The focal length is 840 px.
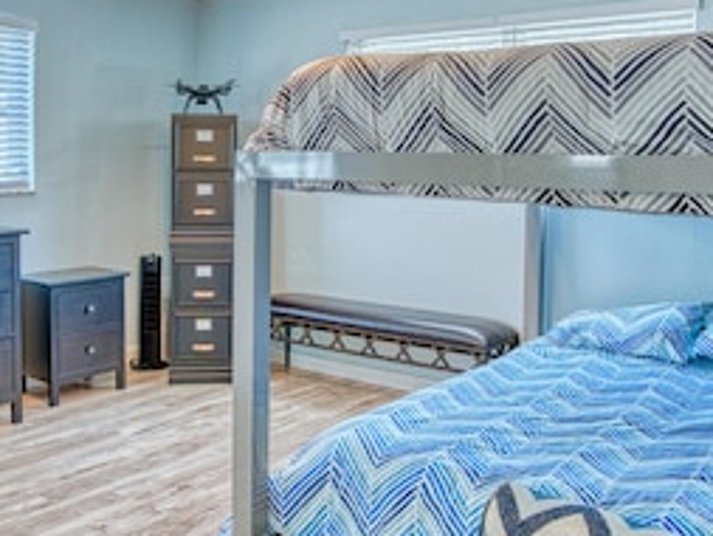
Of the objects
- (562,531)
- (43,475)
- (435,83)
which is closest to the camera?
(562,531)

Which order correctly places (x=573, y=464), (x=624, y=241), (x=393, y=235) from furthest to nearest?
1. (x=393, y=235)
2. (x=624, y=241)
3. (x=573, y=464)

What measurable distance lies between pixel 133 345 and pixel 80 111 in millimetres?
1548

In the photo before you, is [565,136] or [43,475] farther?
[43,475]

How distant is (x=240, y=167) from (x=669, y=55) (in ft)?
4.00

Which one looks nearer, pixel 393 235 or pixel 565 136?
pixel 565 136

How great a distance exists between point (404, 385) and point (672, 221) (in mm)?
1762

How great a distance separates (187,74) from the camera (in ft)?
18.4

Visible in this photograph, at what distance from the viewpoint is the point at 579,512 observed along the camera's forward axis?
1727 mm

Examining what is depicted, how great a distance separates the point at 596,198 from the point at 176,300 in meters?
3.45

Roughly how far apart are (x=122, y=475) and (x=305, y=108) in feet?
6.62

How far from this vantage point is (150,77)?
534 centimetres

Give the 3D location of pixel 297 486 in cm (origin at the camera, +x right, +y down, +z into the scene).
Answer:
(-19, 64, 259)

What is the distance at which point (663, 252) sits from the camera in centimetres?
410

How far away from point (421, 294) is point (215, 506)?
204 cm

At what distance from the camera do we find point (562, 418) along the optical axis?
283 cm

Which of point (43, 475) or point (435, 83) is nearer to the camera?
point (435, 83)

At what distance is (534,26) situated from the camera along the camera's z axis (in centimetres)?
437

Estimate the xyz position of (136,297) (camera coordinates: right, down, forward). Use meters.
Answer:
(-1.44, 0.18, 5.41)

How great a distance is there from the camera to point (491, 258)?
4.66m

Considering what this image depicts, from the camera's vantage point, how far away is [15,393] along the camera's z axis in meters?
4.20

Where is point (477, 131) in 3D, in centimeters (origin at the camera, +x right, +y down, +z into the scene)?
(28, -33, 200)

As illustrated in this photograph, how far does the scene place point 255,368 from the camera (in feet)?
8.60
